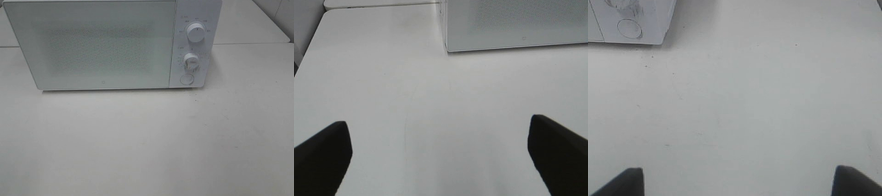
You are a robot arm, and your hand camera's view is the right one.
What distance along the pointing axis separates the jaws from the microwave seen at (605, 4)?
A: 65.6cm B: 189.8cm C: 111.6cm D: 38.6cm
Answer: D
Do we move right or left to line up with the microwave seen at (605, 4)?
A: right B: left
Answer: B
